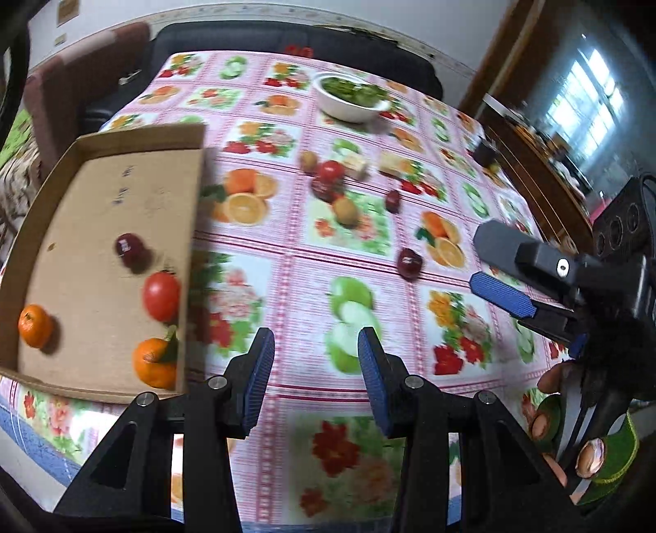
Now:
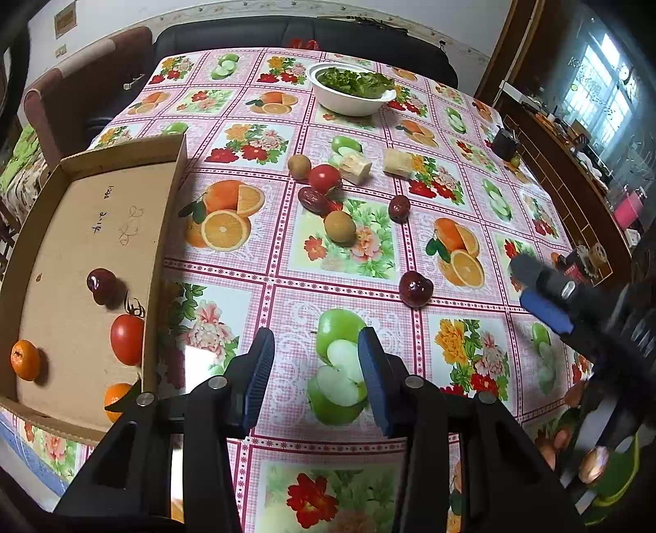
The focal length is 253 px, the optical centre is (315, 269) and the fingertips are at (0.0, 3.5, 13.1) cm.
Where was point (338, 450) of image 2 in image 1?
[356, 397]
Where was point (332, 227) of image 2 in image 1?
[339, 212]
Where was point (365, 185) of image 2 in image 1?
[363, 180]
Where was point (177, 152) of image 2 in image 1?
[197, 141]
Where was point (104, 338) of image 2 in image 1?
[134, 298]
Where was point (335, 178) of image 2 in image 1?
[341, 172]
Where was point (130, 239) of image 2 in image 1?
[155, 212]
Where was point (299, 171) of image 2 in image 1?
[310, 165]
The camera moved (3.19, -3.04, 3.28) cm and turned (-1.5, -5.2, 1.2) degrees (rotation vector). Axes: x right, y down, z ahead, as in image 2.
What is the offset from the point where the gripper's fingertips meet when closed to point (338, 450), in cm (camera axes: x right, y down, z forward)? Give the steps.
Same point in image 1: (356, 397)
Lens distortion: too large to triangulate
Depth by eye: about 13.7 cm
Right of the camera: about 1.5 cm
Down from the camera: about 12.2 cm
Offset = (right, down, depth) - fingertips = (1.5, 12.2, 13.7) - (0.0, 3.5, 13.1) = (1.5, 8.7, 0.6) cm
Would the fingertips close on that exact spot? no
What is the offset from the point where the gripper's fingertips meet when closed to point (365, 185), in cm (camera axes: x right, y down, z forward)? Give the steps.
Same point in image 1: (363, 180)
Lens distortion: small
With the camera's turn undone = (363, 180) rotated by (1.5, 5.2, -1.2) degrees = (386, 169)
Shift in x = 386 - 365 = 21 px
Pixels from centre = 386 - 315 = 71 px
Depth = (focal length * move right - pixels from centre * move ahead) / shift = (253 * 3.19 - 71 * 3.28) / 21 = (807.07 - 232.88) / 21 = 574.19 / 21 = 27.3 cm
Right of the camera: about 5.7 cm
Down from the camera: about -9.5 cm
Offset = (right, down, depth) - fingertips = (5.7, -9.5, 27.3) - (0.0, 3.5, 13.1) = (5.7, -13.0, 14.2) cm
Would the fingertips close on that exact spot? no
